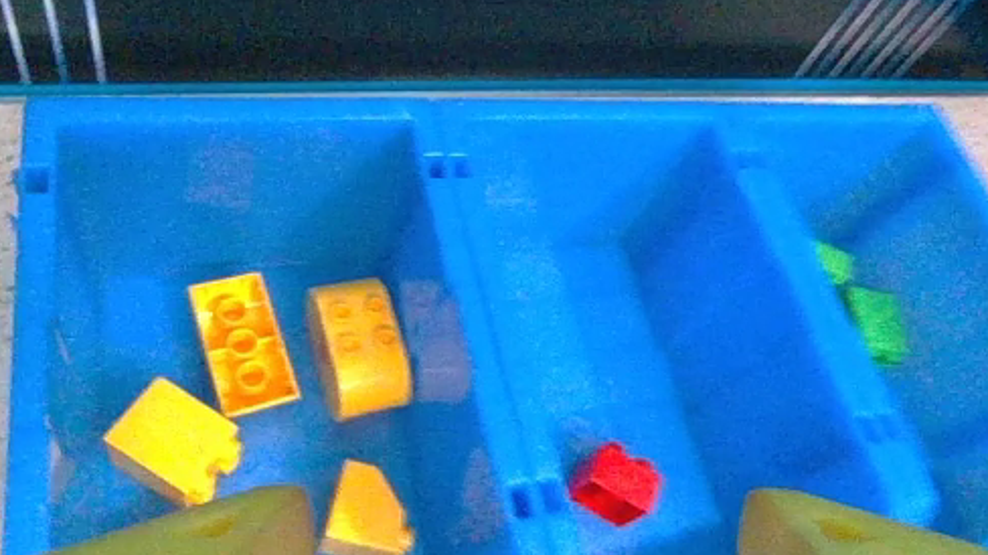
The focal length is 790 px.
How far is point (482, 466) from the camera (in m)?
0.27
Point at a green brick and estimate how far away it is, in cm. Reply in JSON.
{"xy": [873, 308], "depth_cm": 45.8}
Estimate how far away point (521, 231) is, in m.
0.42
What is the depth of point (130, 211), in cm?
32.2
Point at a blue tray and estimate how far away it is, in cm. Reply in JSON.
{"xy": [600, 268], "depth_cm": 45.0}
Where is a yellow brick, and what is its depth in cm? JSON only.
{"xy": [357, 339], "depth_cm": 34.1}
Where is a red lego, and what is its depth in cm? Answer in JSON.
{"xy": [618, 485], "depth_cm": 35.4}
